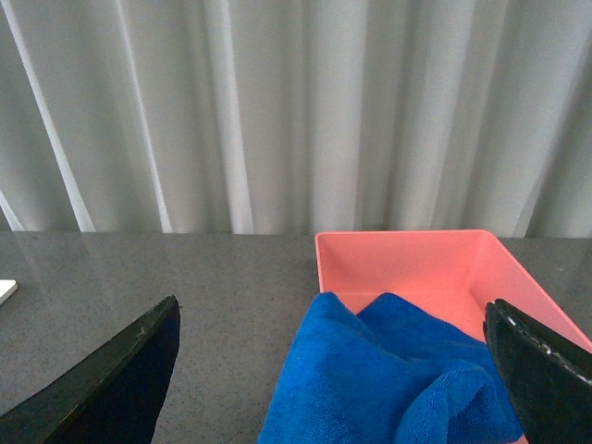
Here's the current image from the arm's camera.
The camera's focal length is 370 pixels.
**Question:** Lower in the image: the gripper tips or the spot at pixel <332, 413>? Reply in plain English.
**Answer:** In the image, the spot at pixel <332, 413> appears lower than the gripper tips.

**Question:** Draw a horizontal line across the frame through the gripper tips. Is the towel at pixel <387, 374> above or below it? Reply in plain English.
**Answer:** The towel at pixel <387, 374> appears below the gripper tips in the frame.

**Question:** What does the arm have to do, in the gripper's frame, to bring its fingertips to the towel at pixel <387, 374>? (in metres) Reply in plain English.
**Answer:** Travel 0.068 m right, 0.193 m down and 0.130 m forward.

